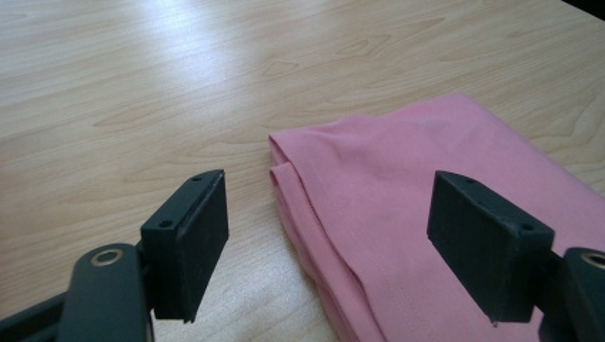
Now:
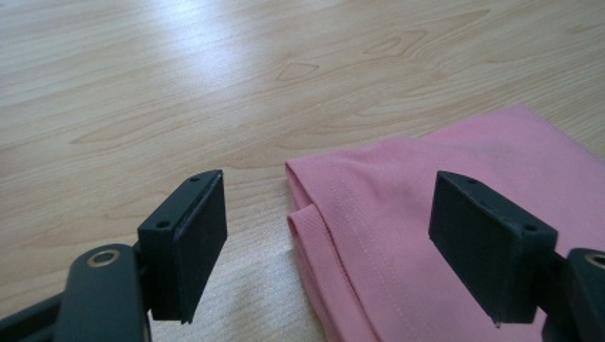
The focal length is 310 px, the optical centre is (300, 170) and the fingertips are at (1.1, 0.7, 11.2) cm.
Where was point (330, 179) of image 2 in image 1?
[304, 146]
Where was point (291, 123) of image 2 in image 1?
[275, 108]
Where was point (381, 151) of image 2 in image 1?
[345, 125]
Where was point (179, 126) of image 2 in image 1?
[182, 112]
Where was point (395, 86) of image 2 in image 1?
[362, 79]
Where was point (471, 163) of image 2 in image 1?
[414, 133]
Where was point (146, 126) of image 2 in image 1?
[154, 112]
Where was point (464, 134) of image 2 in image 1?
[413, 114]
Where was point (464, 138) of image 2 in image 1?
[413, 117]
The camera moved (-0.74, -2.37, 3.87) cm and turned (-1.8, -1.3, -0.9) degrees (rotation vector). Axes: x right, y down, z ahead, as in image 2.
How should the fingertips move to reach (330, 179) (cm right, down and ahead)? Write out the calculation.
Match in image 1: (304, 146)
Lens distortion: small
Corrected for the turn = (304, 146) rotated by (1.8, 1.3, 0.9) degrees = (312, 136)
Parallax in y = 136 - 179 = -43 px
Pixels from centre = 136 - 170 = -34 px
Depth = (focal length * move down - pixels from centre * move ahead) / parallax = (310 * (-2.37) - (-34) * 3.87) / (-43) = (-734.7 - (-131.58)) / (-43) = -603.12 / (-43) = 14.0 cm
Right of the camera = (x - centre x) * depth / focal length = (330 - 300) * 14.0 / 310 = 1.4 cm
Down from the camera = (y - centre y) * depth / focal length = (179 - 170) * 14.0 / 310 = 0.4 cm
From the fingertips = (right, down, depth) - fingertips = (1.4, 0.4, 14.0) - (1.1, 0.7, 11.2) = (0.3, -0.3, 2.8) cm
Between the fingers? no
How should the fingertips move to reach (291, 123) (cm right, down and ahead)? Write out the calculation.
Match in image 1: (275, 108)
Lens distortion: small
Corrected for the turn = (275, 108) rotated by (1.8, 1.3, 0.9) degrees = (283, 98)
Parallax in y = 98 - 123 = -25 px
Pixels from centre = 98 - 170 = -72 px
Depth = (focal length * move down - pixels from centre * move ahead) / parallax = (310 * (-2.37) - (-72) * 3.87) / (-25) = (-734.7 - (-278.64)) / (-25) = -456.06 / (-25) = 18.2 cm
Right of the camera = (x - centre x) * depth / focal length = (291 - 300) * 18.2 / 310 = -0.5 cm
Down from the camera = (y - centre y) * depth / focal length = (123 - 170) * 18.2 / 310 = -2.8 cm
From the fingertips = (right, down, depth) - fingertips = (-0.5, -2.8, 18.2) - (1.1, 0.7, 11.2) = (-1.6, -3.5, 7.0) cm
Between the fingers? no
